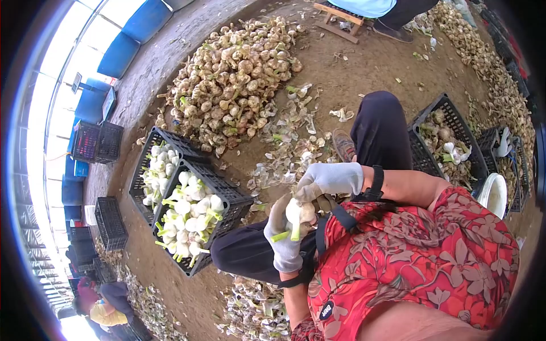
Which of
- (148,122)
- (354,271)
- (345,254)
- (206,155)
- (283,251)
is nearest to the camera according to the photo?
(354,271)

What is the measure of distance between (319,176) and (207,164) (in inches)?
25.22

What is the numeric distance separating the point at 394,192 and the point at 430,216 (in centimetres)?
8.8

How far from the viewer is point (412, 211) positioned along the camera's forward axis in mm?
236

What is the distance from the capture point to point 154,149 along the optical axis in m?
0.64

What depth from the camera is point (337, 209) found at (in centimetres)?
44.9

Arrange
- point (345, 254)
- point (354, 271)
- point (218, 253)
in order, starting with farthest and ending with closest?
1. point (218, 253)
2. point (345, 254)
3. point (354, 271)

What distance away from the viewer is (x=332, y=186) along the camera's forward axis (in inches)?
10.81

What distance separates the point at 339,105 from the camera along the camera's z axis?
732mm

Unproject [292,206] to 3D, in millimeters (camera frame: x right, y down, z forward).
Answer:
(21, 68, 297)

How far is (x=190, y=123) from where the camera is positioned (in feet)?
2.56

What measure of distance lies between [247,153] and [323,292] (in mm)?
667

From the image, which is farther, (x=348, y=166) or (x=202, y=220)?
(x=202, y=220)

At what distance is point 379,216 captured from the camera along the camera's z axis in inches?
11.55

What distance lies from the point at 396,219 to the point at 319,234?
22.9 cm

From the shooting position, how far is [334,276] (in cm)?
23.7

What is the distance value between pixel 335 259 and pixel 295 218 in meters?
0.11

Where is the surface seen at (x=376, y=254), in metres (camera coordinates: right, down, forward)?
(0.142, 0.128, 0.205)

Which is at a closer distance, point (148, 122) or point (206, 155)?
point (206, 155)

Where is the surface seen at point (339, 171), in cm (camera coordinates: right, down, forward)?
(9.7, 0.7, 27.7)

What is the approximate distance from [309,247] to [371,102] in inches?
14.95

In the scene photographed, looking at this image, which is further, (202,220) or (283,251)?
(202,220)

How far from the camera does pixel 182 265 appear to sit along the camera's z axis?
0.58m
